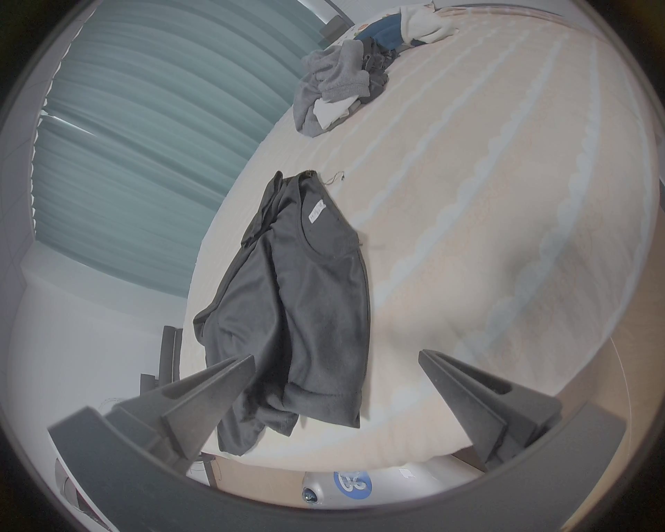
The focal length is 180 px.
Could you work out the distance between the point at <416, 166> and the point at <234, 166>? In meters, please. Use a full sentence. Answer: The straight-line distance between the point at <416, 166> and the point at <234, 166> is 1.623 meters.
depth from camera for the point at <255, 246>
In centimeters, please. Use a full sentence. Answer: The point at <255, 246> has a depth from the camera of 33.5 centimeters.
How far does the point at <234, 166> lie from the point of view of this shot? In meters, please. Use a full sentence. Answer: The point at <234, 166> is at a depth of 1.277 meters.
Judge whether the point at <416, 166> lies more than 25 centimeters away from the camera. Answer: no
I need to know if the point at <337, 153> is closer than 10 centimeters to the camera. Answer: no
